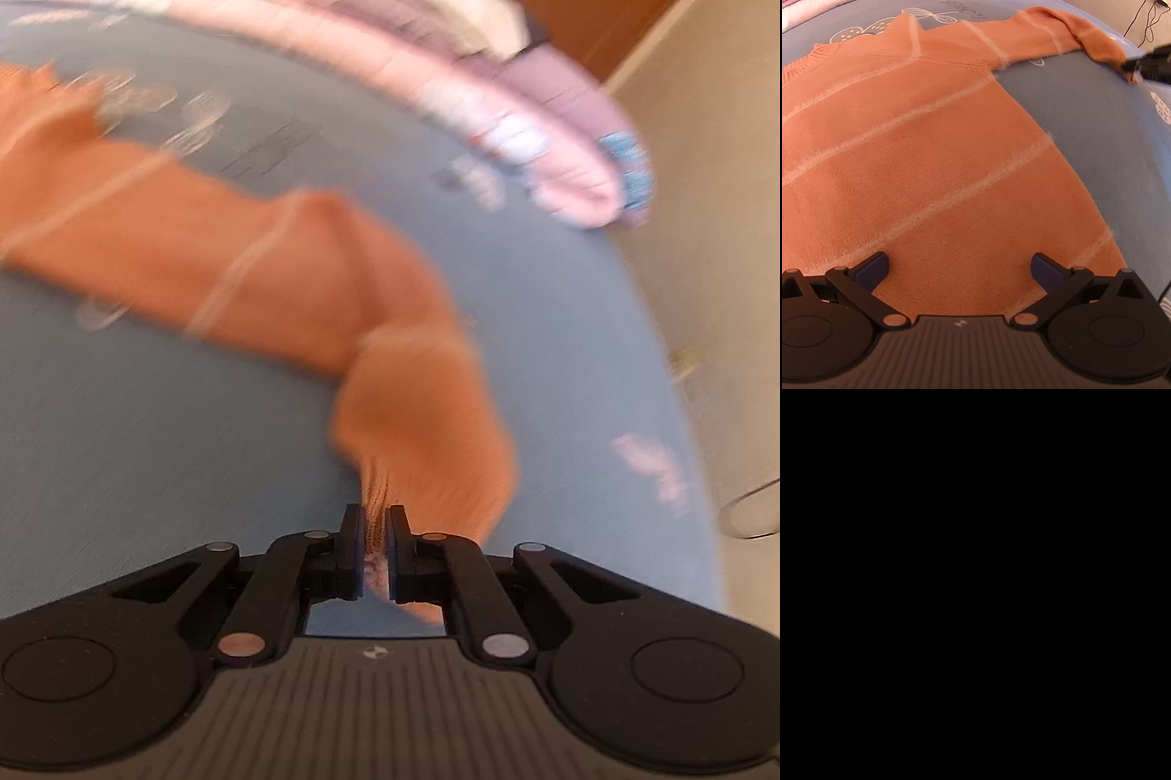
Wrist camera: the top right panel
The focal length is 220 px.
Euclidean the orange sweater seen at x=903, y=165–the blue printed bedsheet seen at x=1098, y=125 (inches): 8.5
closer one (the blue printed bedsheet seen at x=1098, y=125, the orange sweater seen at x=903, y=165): orange sweater
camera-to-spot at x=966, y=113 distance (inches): 7.6
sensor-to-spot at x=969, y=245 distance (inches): 5.8
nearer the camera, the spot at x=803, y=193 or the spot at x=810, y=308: spot at x=810, y=308
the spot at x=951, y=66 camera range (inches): 8.7
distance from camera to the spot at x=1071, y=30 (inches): 11.3
